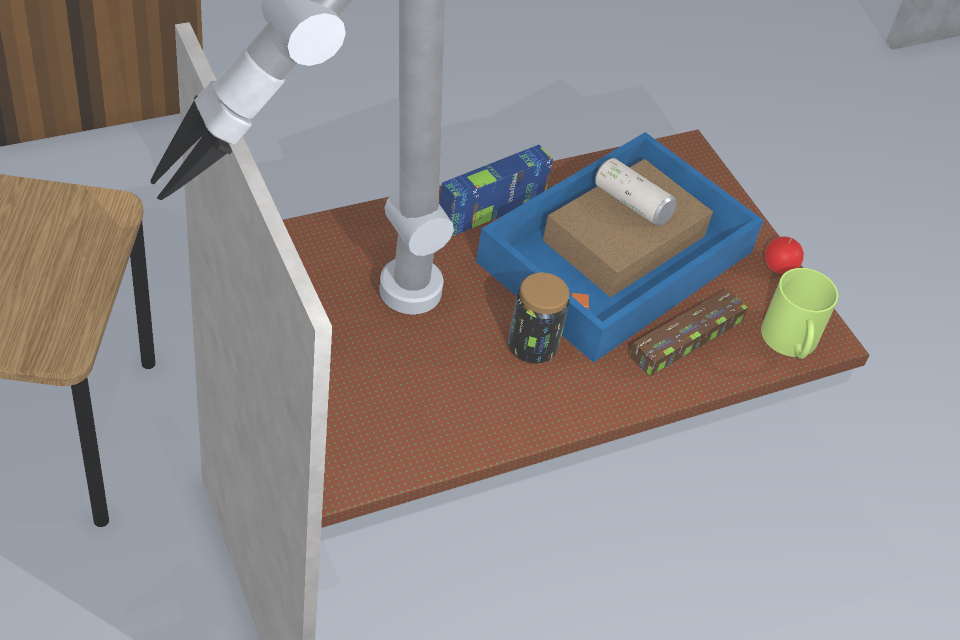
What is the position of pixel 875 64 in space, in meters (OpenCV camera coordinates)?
(1.073, -0.693, 3.797)

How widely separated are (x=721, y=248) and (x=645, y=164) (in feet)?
0.723

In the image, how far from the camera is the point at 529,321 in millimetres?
2014

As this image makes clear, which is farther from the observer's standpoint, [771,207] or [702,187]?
[771,207]

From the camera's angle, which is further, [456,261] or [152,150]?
[152,150]

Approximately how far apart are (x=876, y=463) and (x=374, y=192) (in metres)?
1.269

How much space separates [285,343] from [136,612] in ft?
3.231

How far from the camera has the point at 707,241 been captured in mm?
2296

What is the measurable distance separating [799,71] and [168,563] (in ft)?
7.081

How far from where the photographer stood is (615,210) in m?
2.233

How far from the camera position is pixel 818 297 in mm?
2159

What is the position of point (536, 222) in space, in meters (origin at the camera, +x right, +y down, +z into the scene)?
(0.091, -0.156, 2.245)

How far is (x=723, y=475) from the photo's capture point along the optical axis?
282.6cm

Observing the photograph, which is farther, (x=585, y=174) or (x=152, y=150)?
(x=152, y=150)

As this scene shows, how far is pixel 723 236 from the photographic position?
7.571ft

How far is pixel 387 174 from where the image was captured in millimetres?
3292

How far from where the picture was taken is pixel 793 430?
2.924 m
